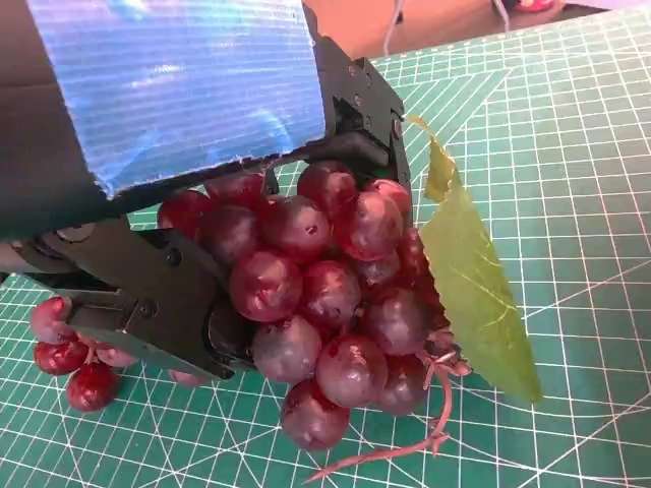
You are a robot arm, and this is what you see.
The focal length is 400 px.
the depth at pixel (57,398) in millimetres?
160 mm.
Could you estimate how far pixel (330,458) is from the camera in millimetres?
113 mm.
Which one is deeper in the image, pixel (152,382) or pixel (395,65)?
Pixel (395,65).
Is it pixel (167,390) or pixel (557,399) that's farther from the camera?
Pixel (167,390).
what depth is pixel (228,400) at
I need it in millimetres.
136 mm.
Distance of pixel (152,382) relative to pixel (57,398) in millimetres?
45 mm.
